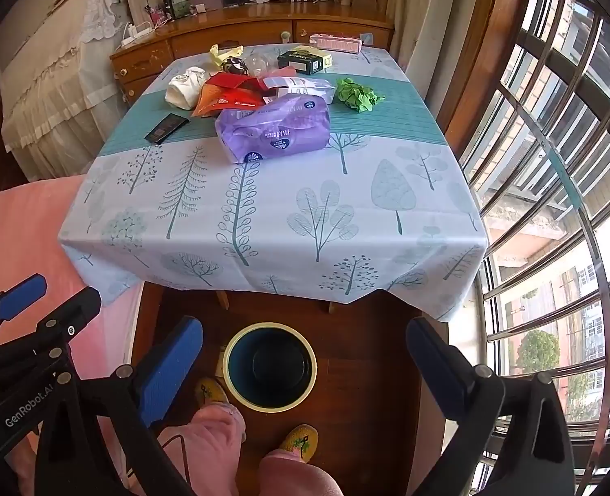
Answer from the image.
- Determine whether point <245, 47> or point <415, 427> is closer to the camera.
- point <245, 47>
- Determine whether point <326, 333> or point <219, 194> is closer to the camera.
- point <219, 194>
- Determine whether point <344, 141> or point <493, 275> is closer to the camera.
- point <344, 141>
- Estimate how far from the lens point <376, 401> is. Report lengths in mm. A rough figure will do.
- roughly 748 mm
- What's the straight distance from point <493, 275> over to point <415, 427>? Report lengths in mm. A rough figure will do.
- roughly 587 mm
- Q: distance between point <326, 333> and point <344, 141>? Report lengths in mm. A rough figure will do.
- roughly 699 mm
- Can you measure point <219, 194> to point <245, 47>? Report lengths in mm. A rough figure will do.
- roughly 597 mm
